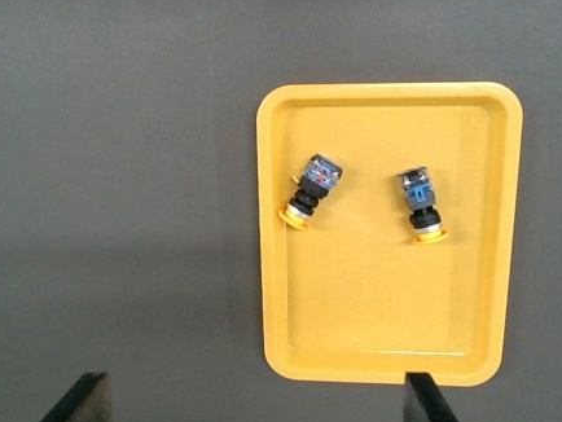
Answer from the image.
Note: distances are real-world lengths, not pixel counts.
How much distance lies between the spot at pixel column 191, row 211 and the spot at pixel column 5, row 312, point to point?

Around 291 millimeters

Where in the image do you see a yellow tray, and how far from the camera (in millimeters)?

column 381, row 304, 583 millimeters

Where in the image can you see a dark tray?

No dark tray in this image

